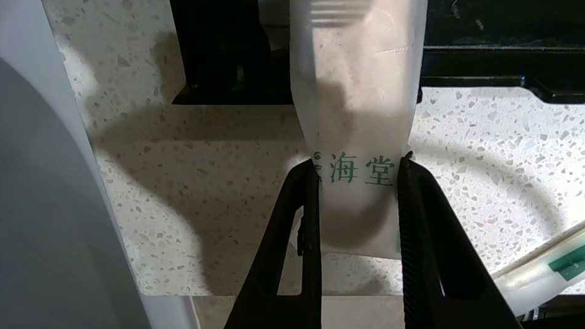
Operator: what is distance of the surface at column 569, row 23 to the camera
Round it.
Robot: The surface at column 569, row 23 sits about 16cm away.
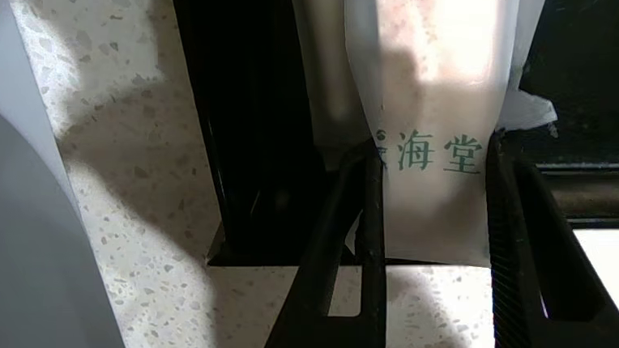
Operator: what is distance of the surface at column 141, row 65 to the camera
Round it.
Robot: The surface at column 141, row 65 sits about 18cm away.
